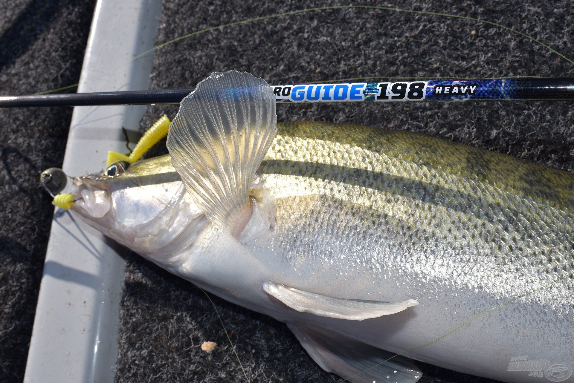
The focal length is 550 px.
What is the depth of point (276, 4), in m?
0.370
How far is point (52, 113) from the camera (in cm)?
39.3
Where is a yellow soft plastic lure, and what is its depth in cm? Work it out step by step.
Location: (132, 157)
Edges: (55, 205), (170, 122)
Size in the image = √((170 − 55)² + (205 − 122)²) = 142 px
True size ≈ 8.5 cm
Depth = focal length × true size / size in the image = 550 × 8.5 / 142 = 32.9 cm
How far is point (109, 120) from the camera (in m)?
0.369
